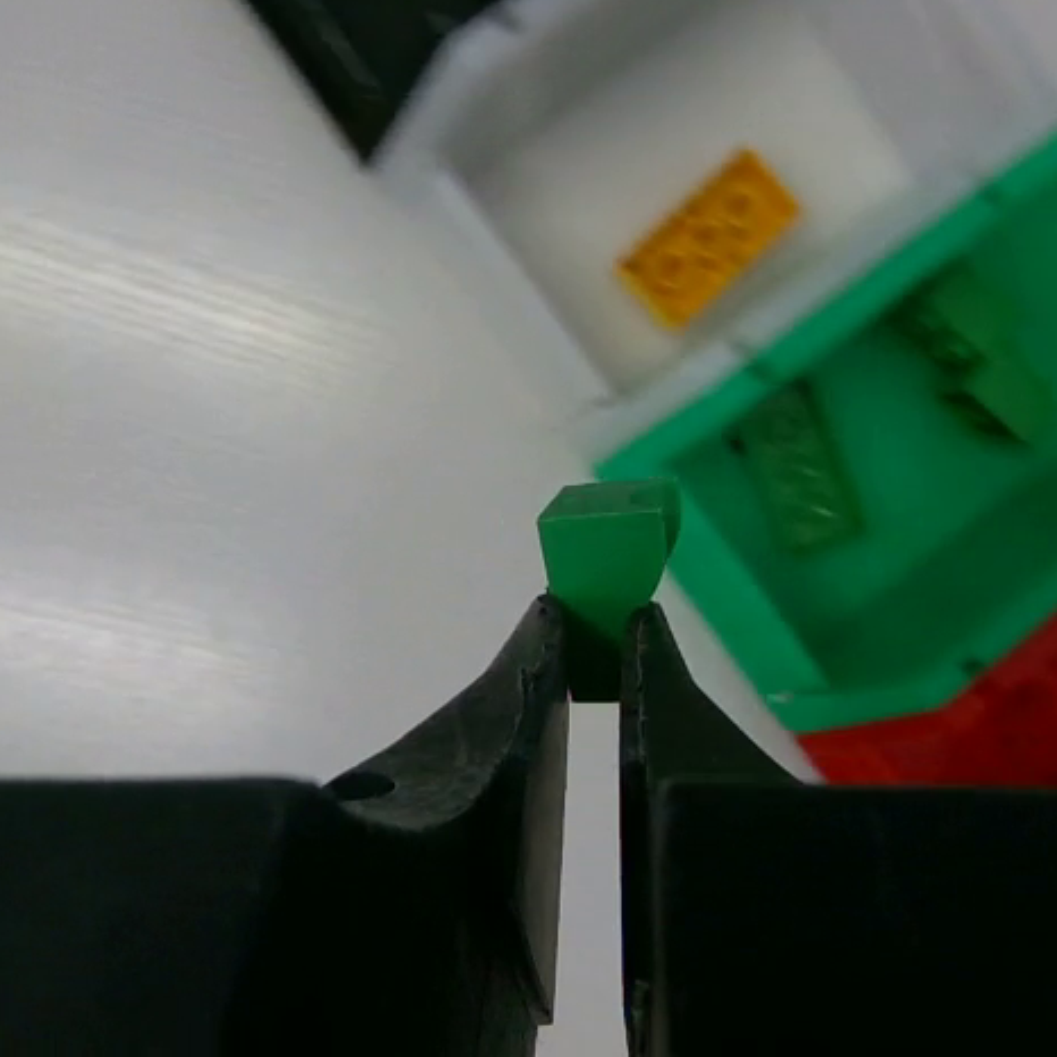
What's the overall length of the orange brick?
65 mm.
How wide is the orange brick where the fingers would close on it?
31 mm.
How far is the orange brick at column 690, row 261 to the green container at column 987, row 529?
150 mm.
